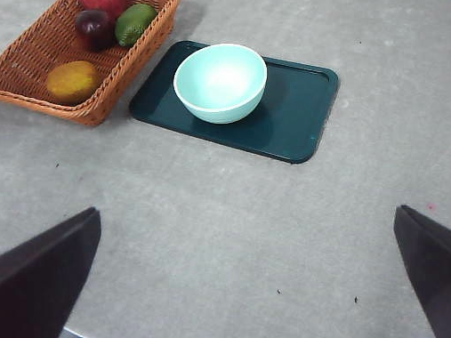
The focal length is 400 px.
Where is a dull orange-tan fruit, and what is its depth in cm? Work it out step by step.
Location: (72, 81)
Edges: (47, 88), (99, 76)
Size in the image = sqrt((99 - 47)^2 + (88 - 76)^2) = 53 px
Real size: about 7.0 cm
Depth = focal length * real size / size in the image = 400 * 7.0 / 53 = 52.8 cm
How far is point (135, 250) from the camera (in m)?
0.44
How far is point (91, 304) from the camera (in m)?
0.41
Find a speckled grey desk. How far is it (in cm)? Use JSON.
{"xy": [400, 44], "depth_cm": 59.8}
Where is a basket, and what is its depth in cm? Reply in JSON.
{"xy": [22, 54], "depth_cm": 59.1}
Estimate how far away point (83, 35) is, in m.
0.60
